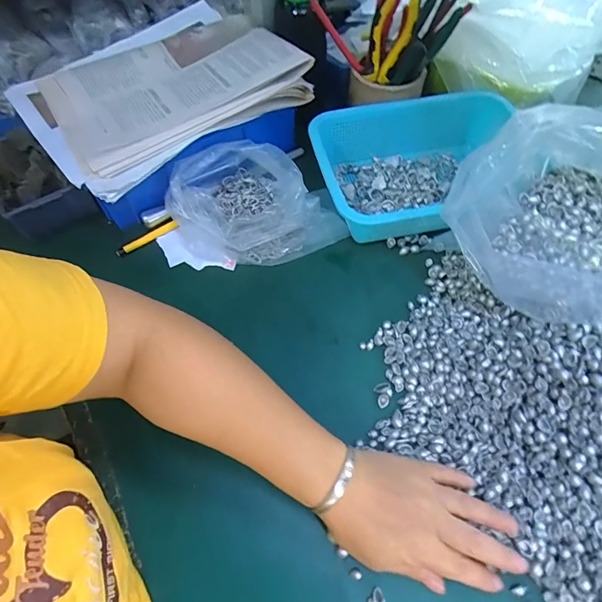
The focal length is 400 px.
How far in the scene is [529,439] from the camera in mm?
351

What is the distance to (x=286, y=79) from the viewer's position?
0.462 metres

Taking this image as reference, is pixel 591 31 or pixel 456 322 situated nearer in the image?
pixel 456 322

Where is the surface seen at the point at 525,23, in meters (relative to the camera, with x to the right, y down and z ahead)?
(0.296, -0.365, 0.528)

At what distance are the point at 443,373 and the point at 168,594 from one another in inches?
11.83

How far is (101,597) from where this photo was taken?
0.231 meters

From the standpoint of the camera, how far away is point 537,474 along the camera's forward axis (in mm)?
341

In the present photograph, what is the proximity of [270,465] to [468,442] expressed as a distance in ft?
0.607

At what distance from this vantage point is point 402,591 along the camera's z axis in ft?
1.017

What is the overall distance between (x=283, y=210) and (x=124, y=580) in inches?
14.37

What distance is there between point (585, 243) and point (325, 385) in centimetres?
27.5

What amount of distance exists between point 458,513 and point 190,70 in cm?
57.6

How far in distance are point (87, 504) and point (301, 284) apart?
297 millimetres

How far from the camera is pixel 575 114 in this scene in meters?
0.392

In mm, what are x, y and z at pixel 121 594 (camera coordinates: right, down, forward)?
(-111, 181, 248)

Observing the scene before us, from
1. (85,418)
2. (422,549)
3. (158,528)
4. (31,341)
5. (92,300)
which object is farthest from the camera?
(85,418)

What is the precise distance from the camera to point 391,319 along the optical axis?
43.7 centimetres

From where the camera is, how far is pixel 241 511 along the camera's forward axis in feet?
1.095

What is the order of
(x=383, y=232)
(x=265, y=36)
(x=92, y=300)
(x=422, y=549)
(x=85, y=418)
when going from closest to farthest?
(x=92, y=300) < (x=422, y=549) < (x=85, y=418) < (x=383, y=232) < (x=265, y=36)

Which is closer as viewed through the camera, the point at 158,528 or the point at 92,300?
the point at 92,300

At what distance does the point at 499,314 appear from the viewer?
39.6cm

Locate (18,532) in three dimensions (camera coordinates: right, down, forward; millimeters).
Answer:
(-144, 118, 204)

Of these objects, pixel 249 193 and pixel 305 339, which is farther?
pixel 249 193
